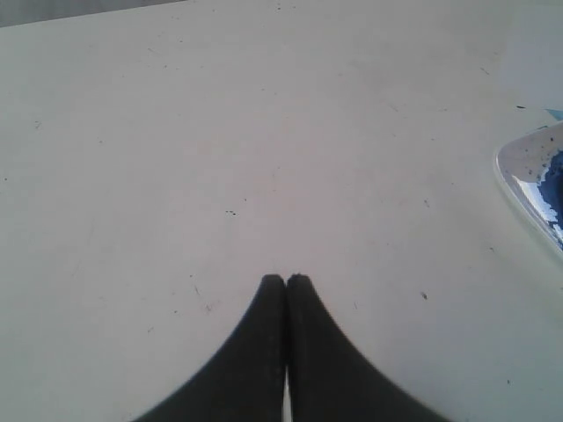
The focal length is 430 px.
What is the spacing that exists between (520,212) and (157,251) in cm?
23.7

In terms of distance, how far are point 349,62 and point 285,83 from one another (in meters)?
0.074

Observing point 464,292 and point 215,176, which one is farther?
point 215,176

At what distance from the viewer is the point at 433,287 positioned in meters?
0.248

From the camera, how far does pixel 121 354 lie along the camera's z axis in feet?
0.773

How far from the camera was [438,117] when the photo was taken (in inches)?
14.42

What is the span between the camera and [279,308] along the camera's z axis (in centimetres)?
9.6

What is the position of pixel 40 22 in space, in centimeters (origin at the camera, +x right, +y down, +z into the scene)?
(-34.5, -24.3, 62.9)

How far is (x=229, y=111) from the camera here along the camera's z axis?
0.406 metres

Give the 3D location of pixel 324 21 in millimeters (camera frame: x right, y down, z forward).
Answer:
(54, -208, 533)

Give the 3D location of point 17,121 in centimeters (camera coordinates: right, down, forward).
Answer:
(-25.7, -6.8, 42.9)

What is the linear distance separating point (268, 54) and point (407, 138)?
208 mm

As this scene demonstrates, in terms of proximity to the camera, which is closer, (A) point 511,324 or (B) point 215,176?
(A) point 511,324

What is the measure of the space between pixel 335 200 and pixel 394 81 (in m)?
0.172

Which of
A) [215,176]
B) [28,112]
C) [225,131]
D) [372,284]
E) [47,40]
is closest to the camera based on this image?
[372,284]

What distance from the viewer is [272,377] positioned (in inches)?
2.78

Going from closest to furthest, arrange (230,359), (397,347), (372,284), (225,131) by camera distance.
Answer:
(230,359), (397,347), (372,284), (225,131)

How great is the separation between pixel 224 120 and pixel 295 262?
176 millimetres

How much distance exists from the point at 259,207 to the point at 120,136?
0.165 meters

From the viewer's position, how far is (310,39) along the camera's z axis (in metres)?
0.500

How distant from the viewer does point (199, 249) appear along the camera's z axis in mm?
285

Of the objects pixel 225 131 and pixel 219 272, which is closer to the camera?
pixel 219 272

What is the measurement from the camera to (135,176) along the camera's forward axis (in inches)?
13.67
